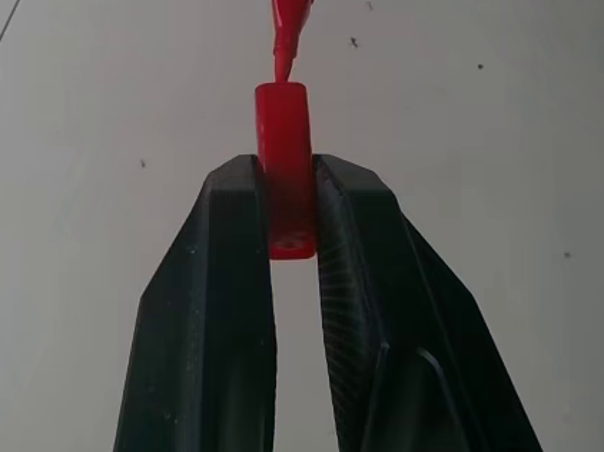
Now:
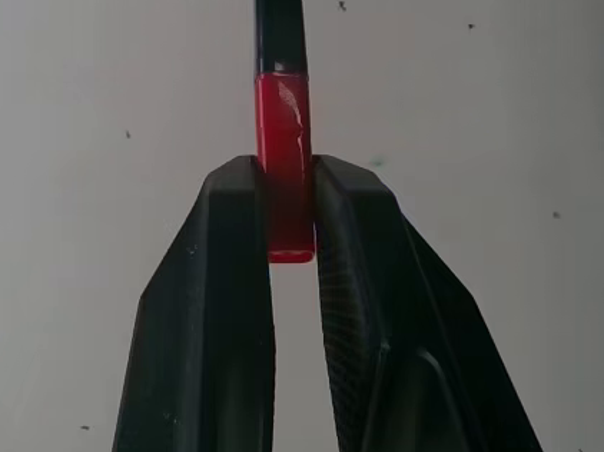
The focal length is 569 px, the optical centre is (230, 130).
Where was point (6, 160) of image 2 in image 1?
[23, 175]
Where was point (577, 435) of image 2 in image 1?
out of view
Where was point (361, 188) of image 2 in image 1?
on the gripper
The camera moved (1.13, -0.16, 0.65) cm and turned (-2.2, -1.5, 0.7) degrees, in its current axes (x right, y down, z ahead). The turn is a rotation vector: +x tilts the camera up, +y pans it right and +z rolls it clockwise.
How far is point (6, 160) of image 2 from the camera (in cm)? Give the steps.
Match in image 1: (23, 175)
Lens distortion: small
With the camera's turn undone = (23, 175) rotated by (2.2, 1.5, -0.7) degrees = (41, 155)
Shift in x = 41 − 6 = 35 px
Pixels from centre = 41 − 230 = -189 px
Depth = (focal length × move right − pixels from centre × move ahead) / shift = (569 × 1.13 − (-189) × 0.65) / 35 = (642.97 − (-122.85)) / 35 = 765.82 / 35 = 21.9 cm
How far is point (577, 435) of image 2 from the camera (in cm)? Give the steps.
Match in image 1: out of view, so can't triangulate
Depth ≈ 12.4 cm
